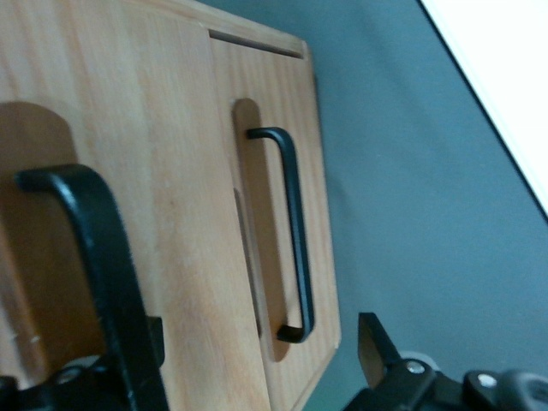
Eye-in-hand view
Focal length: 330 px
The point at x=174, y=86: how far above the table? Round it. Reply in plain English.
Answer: It's 0.19 metres up.
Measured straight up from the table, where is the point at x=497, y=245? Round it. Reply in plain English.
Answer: It's 0.00 metres up.
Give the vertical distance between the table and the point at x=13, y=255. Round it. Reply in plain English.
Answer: It's 0.29 metres up.
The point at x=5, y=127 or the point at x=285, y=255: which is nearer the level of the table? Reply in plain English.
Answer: It's the point at x=285, y=255.
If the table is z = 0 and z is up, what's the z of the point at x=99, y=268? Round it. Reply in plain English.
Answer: Its height is 0.29 metres.
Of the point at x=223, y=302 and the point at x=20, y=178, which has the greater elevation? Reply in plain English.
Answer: The point at x=20, y=178 is higher.
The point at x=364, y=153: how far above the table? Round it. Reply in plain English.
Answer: It's 0.00 metres up.
